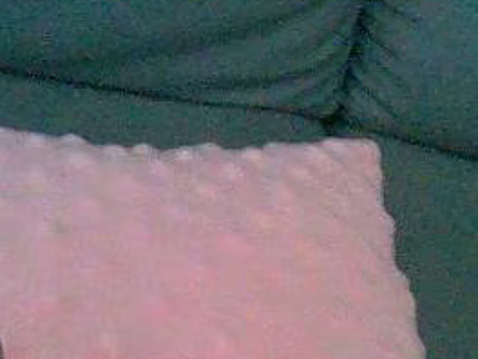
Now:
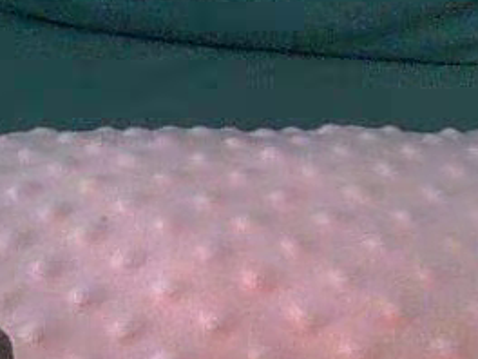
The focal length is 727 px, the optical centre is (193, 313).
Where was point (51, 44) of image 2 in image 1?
out of view
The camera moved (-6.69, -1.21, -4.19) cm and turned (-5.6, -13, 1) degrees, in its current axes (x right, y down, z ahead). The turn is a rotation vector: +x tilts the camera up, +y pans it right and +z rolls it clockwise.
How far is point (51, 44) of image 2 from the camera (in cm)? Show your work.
Same point in image 1: out of view, so can't triangulate
Estimated depth ≈ 42.1 cm
